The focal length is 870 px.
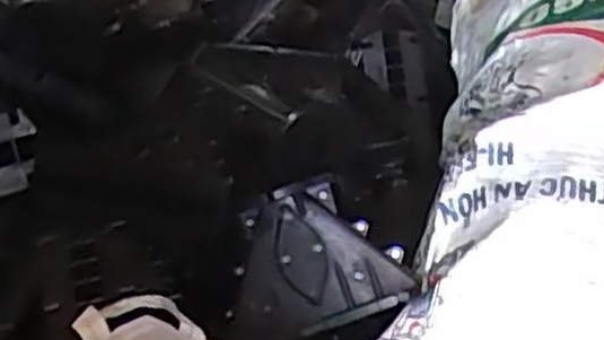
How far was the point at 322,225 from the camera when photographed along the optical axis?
93.7 cm

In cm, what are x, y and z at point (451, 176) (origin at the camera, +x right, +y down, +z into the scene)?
(16.0, 0.7, 92.2)

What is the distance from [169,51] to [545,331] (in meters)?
0.602

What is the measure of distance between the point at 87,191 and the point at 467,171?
0.428 m

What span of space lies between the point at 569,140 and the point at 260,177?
1.173ft

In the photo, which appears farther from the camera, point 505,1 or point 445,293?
point 505,1

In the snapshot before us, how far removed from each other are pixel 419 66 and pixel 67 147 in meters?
0.509

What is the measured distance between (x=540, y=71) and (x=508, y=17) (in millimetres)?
212

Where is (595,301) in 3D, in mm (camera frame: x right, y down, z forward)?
(280, 125, 813)

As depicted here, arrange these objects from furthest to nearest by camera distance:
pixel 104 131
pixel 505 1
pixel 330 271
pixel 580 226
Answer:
pixel 505 1
pixel 104 131
pixel 330 271
pixel 580 226

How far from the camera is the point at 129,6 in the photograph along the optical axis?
3.779ft

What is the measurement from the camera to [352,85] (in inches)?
47.83

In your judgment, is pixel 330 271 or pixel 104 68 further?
pixel 104 68

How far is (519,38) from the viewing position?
3.484ft

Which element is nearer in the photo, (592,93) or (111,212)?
(592,93)

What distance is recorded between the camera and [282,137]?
3.318 feet

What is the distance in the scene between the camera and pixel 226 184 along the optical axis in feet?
3.206

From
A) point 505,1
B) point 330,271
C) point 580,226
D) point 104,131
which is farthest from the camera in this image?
point 505,1

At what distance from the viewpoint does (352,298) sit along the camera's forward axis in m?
0.938

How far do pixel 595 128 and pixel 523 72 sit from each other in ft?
0.585

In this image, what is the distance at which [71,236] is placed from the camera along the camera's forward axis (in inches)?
38.30

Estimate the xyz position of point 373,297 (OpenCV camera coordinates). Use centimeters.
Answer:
(7.7, 13.5, 93.0)

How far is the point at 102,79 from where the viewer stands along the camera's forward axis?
3.507 ft
